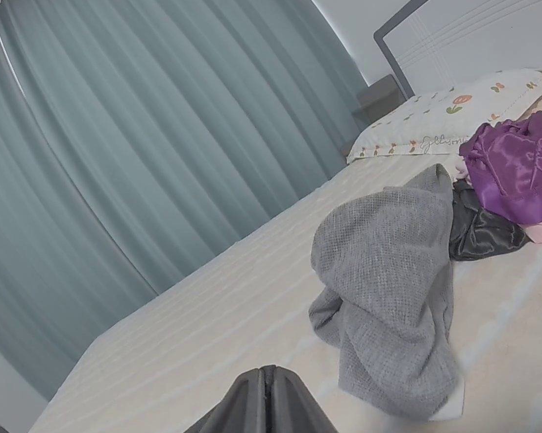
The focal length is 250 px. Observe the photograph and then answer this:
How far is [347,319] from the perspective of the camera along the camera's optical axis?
0.667 feet

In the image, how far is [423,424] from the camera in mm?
133

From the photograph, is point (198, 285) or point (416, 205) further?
point (198, 285)

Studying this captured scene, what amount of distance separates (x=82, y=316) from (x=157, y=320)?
1052 mm

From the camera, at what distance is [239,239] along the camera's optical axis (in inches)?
54.45

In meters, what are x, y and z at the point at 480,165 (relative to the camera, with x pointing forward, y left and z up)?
(0.255, -0.253, 0.067)

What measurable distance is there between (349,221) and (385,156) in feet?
2.224

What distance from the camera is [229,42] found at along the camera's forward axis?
4.022 feet

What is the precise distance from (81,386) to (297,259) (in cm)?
78.0

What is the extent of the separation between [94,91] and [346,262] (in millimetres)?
1568

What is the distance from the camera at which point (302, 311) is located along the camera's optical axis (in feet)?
1.172

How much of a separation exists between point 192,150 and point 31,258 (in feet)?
4.116

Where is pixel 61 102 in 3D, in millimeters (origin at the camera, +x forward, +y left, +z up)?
(1117, 1178, 684)

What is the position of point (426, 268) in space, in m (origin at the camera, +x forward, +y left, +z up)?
(0.202, -0.138, -0.044)

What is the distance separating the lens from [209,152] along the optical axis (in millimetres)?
1298

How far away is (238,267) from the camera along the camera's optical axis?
0.728m

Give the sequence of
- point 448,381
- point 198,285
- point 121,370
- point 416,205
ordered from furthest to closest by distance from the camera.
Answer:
1. point 198,285
2. point 121,370
3. point 416,205
4. point 448,381

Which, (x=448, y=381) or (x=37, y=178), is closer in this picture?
(x=448, y=381)

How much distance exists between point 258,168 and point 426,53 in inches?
37.14

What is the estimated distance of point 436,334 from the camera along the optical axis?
15.6 centimetres

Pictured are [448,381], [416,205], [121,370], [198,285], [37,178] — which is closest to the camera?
[448,381]

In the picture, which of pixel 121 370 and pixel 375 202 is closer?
pixel 375 202

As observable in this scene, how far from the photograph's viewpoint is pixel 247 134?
1.315 meters
